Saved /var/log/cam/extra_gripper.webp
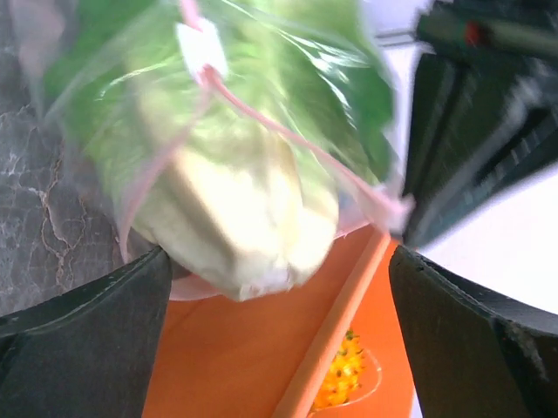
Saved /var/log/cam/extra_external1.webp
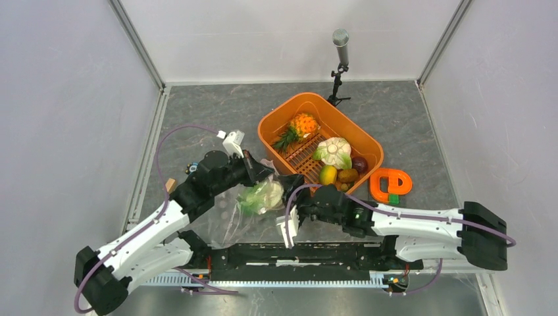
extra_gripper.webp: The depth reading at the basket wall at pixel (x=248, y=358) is 194 mm.
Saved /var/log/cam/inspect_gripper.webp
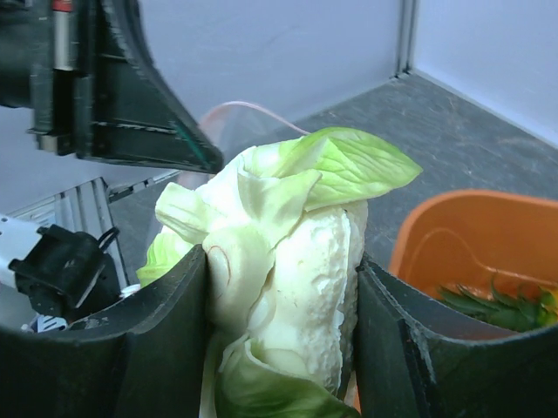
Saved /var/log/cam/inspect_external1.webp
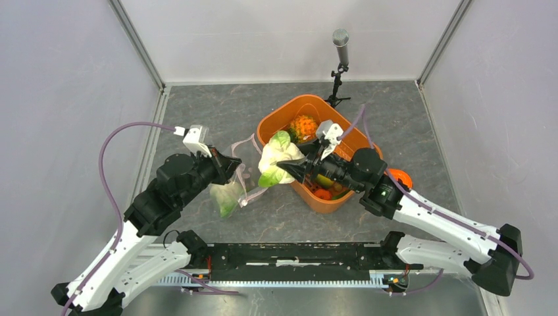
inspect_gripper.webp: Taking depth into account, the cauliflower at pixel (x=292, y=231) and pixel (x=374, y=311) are 36 mm apart.
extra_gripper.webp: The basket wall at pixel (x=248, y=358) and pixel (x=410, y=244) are 101 mm apart.
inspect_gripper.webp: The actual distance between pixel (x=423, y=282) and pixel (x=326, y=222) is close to 321 mm.
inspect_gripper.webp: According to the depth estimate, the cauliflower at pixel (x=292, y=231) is 120 mm from the camera.
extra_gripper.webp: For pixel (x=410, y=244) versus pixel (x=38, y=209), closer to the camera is pixel (x=410, y=244).
